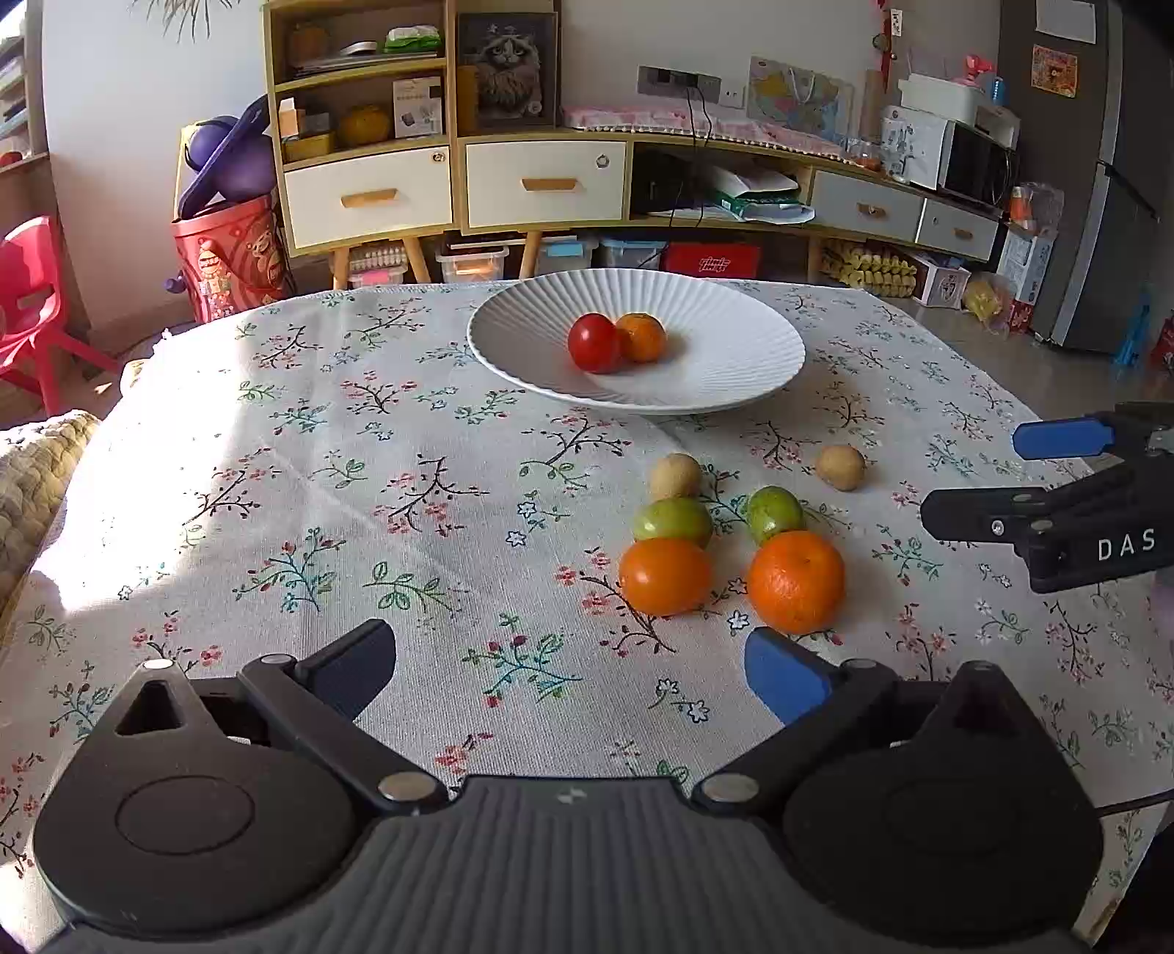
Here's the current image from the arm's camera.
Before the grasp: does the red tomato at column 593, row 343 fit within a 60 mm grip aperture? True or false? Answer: true
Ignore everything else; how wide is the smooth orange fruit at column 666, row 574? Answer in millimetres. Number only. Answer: 36
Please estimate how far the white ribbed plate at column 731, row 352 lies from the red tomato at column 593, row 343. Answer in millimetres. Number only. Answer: 93
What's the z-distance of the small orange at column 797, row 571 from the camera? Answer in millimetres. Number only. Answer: 189
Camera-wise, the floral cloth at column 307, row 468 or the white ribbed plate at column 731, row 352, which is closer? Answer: floral cloth
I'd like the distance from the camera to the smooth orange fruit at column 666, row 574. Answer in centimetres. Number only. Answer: 20.2
